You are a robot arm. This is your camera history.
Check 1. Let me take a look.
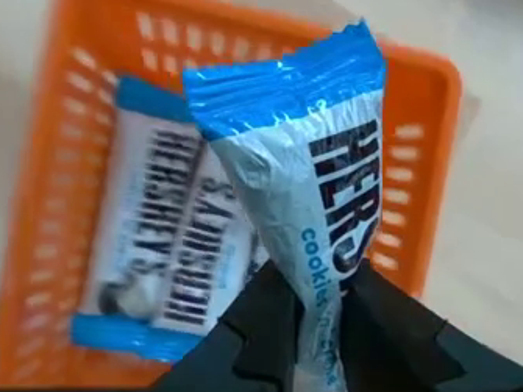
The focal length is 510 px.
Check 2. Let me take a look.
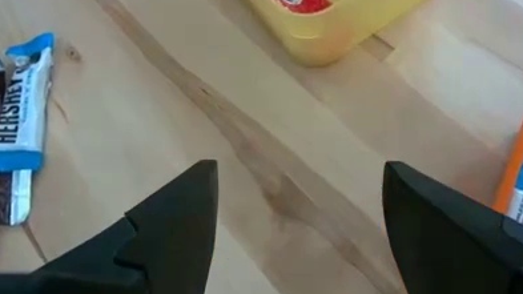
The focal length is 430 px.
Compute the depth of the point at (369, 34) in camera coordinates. approx. 0.252 m
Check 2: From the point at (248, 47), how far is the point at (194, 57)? approx. 0.035 m
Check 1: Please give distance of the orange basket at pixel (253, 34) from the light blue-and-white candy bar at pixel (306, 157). approx. 0.075 m
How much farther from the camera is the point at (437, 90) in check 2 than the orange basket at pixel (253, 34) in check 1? 0.100 m
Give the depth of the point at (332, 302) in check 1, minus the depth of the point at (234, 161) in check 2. -0.158 m
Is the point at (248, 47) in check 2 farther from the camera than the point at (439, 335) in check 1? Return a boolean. true
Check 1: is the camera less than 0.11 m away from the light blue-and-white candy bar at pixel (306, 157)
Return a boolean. true
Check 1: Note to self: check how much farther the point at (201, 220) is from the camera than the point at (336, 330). approx. 0.083 m
